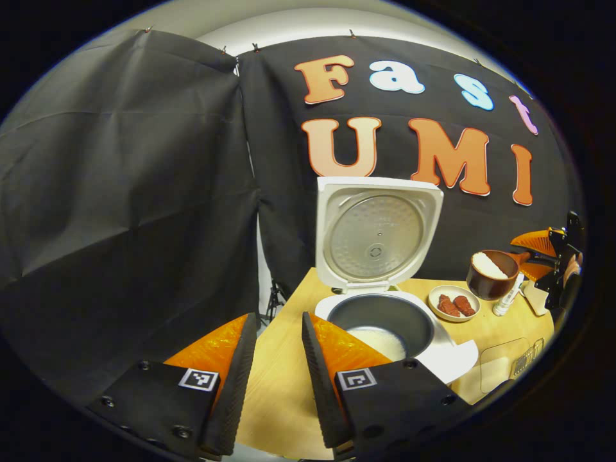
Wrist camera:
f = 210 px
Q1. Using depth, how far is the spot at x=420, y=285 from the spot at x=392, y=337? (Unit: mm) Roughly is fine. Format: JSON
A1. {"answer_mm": 374}

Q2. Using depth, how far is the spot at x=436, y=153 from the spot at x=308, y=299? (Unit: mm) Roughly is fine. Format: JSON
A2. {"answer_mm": 775}

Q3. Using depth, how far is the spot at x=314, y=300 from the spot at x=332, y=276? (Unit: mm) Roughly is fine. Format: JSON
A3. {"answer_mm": 285}

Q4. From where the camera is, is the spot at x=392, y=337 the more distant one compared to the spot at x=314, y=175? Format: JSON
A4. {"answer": false}

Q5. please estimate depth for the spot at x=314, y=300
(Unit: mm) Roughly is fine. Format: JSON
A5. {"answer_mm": 634}

